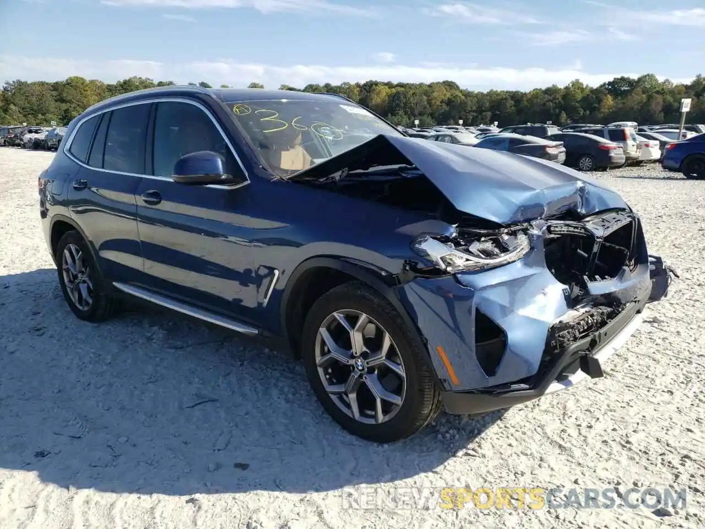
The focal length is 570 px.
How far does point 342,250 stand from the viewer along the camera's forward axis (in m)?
2.86

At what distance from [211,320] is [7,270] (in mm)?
4330

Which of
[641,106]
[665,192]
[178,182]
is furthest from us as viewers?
[641,106]

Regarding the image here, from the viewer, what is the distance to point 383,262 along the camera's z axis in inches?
106

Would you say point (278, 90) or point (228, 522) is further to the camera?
point (278, 90)

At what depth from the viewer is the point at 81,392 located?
368 cm

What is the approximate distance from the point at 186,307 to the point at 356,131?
1.75 m

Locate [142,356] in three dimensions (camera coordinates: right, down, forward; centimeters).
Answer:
(-155, 68, 420)

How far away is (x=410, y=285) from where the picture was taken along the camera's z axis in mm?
2611

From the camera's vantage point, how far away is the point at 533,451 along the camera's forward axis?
2910 millimetres

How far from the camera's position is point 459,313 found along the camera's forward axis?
250 centimetres

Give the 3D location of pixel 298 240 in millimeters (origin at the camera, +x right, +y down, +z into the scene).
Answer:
(-288, -129, 3051)

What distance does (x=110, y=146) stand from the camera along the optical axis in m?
4.56

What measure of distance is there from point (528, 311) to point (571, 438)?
891mm

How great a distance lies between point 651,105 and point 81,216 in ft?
234

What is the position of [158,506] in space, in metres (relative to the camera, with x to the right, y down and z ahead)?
(-0.88, 1.10, 2.58)

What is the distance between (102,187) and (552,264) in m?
3.39

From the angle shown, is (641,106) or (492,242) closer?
(492,242)

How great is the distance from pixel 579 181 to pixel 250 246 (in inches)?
77.9

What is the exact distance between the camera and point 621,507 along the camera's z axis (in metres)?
2.49

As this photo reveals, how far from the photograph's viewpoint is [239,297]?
3.44 metres

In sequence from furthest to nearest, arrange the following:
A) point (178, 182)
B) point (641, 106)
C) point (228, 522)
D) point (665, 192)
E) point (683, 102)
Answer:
point (641, 106), point (683, 102), point (665, 192), point (178, 182), point (228, 522)

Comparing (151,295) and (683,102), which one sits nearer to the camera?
(151,295)
